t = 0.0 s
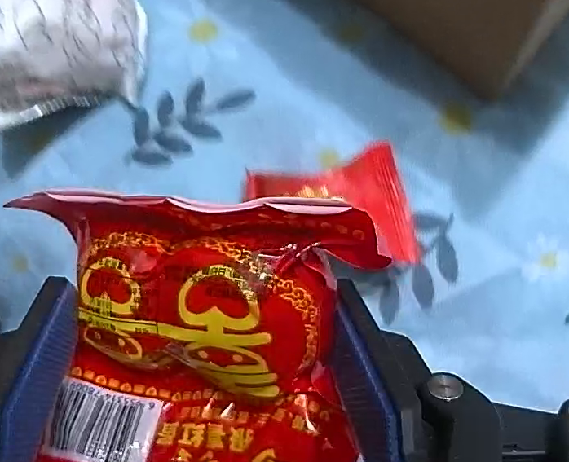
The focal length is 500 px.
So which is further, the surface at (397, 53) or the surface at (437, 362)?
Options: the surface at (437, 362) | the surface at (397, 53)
the surface at (397, 53)
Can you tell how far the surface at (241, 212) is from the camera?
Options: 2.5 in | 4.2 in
4.2 in
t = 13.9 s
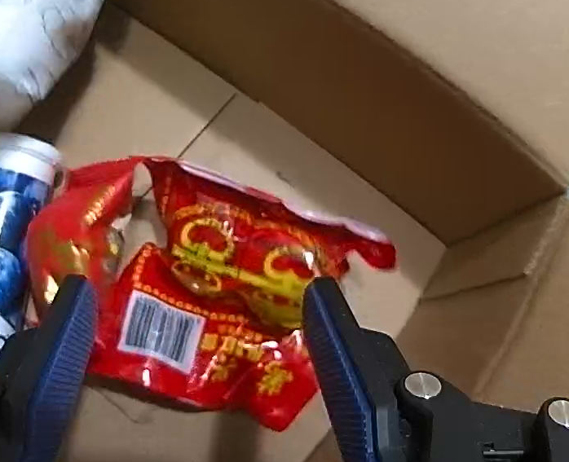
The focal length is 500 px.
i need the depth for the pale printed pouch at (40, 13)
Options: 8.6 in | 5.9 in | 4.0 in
5.9 in
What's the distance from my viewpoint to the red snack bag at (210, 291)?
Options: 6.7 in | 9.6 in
6.7 in
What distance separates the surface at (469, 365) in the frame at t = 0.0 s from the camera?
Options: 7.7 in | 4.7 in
7.7 in
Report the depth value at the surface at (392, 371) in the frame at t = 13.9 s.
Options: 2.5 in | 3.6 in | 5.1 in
3.6 in
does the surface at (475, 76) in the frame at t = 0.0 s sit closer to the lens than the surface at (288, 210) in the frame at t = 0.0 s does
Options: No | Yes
No
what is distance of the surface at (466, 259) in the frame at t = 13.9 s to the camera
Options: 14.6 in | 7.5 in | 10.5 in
7.5 in
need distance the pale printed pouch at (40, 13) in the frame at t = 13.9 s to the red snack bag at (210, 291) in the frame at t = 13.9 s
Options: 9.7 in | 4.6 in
4.6 in
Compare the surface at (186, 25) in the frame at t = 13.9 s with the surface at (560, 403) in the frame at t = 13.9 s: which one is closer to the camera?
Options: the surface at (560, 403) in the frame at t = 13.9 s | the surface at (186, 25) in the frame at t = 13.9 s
the surface at (560, 403) in the frame at t = 13.9 s
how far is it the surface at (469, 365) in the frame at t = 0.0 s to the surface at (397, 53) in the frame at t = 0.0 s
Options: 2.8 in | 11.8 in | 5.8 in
5.8 in
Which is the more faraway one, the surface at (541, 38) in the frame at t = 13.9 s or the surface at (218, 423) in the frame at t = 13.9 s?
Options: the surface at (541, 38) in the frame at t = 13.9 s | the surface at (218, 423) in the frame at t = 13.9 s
the surface at (218, 423) in the frame at t = 13.9 s
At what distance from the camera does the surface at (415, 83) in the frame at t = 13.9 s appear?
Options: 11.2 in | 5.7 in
5.7 in
